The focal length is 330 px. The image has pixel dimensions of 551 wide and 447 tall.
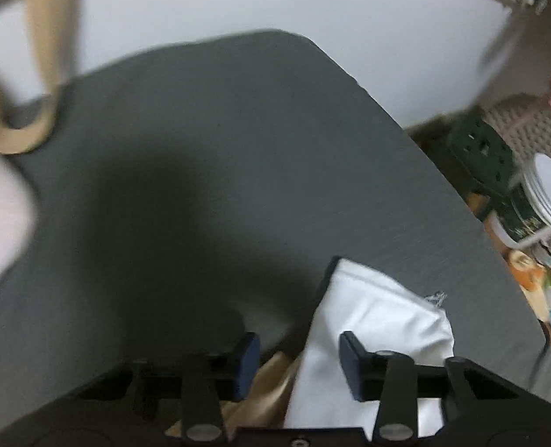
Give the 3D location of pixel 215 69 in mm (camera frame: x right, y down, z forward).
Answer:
(-61, -154, 296)

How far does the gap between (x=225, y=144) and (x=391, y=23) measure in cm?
43.1

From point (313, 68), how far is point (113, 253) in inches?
10.57

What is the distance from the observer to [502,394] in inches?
2.41

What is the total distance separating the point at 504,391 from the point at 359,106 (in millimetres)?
295

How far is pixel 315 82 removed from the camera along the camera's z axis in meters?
0.31

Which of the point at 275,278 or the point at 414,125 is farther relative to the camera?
the point at 414,125

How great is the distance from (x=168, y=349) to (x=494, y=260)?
27.3cm

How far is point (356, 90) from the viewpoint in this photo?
319mm

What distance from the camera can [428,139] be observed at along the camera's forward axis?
102.1cm

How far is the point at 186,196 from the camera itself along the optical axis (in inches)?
8.82

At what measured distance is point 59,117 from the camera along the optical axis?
0.769ft

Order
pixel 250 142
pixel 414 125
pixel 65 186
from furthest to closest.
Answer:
pixel 414 125, pixel 250 142, pixel 65 186

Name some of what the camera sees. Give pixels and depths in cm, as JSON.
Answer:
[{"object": "stool", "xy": [483, 156], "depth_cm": 72.6}, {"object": "white garment", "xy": [373, 310], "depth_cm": 19.8}]

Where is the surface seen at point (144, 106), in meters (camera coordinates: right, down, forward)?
(-0.115, -0.104, 0.257)

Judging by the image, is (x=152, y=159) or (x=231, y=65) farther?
(x=231, y=65)

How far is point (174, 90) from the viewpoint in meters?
0.27

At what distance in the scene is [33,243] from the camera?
0.595 feet
